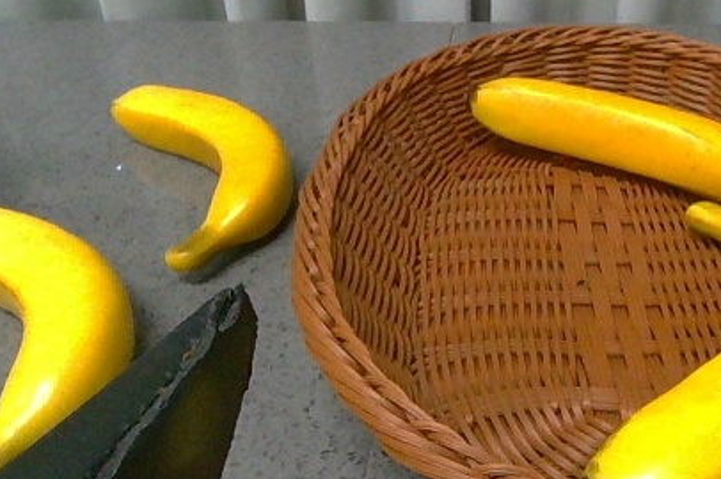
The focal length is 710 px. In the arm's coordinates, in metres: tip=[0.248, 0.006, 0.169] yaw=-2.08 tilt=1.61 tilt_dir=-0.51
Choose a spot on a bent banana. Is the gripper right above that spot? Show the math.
Bent banana: pixel (681, 148)
Spot straight below the gripper: below the image
Error right in the image ≈ 0.099 m
Error up in the image ≈ 0.241 m
Image right, in the arm's axes = (cos(yaw), sin(yaw)) = (cos(-2.08), sin(-2.08)) = (-0.487, -0.873)
Image up, in the arm's axes = (-sin(yaw), cos(yaw)) = (0.873, -0.487)
Move = error right × image right + error up × image up = 0.099 × (-0.487, -0.873) + 0.241 × (0.873, -0.487) = (0.162, -0.204) m
Target = tip + move = (0.248, 0.006) + (0.162, -0.204) = (0.410, -0.198) m
Distance to move = √(0.162² + (-0.204)²) = 0.260 m
Lined up (within 0.02 m)? 0.260 ≥ 0.02, so no
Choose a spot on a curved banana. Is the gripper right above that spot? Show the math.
Curved banana: pixel (6, 258)
Spot straight below the gripper: below the image
Error right in the image ≈ -0.211 m
Error up in the image ≈ 0.169 m
Image right, in the arm's axes = (cos(yaw), sin(yaw)) = (cos(-2.08), sin(-2.08)) = (-0.487, -0.873)
Image up, in the arm's axes = (-sin(yaw), cos(yaw)) = (0.873, -0.487)
Move = error right × image right + error up × image up = -0.211 × (-0.487, -0.873) + 0.169 × (0.873, -0.487) = (0.250, 0.102) m
Target = tip + move = (0.248, 0.006) + (0.250, 0.102) = (0.498, 0.108) m
Distance to move = √(0.250² + 0.102²) = 0.270 m
Lined up (within 0.02 m)? 0.270 ≥ 0.02, so no
